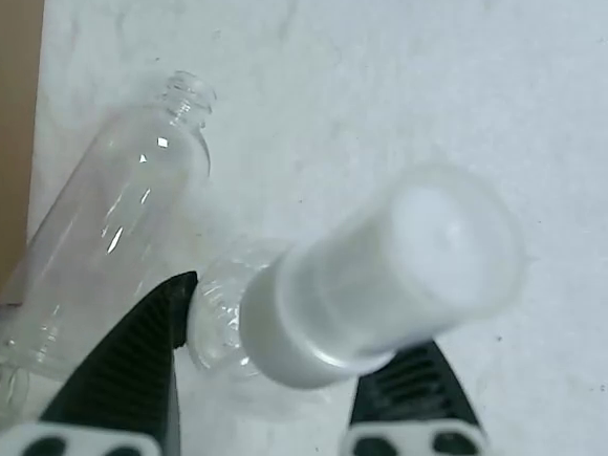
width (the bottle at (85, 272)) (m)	0.05
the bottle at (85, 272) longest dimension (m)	0.14
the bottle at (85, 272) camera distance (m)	0.19
